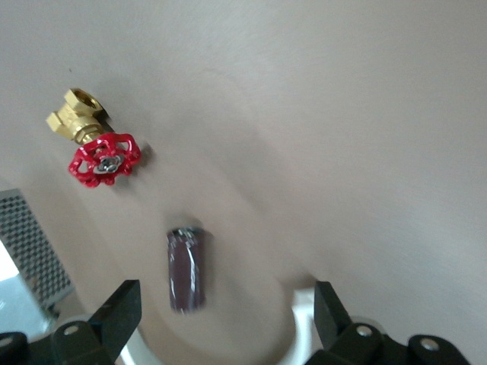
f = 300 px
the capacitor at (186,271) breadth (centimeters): 2.9
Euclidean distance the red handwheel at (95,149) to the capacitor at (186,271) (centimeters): 11.0
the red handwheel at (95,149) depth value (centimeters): 20.1
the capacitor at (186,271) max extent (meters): 0.066
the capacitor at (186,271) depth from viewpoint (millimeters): 227
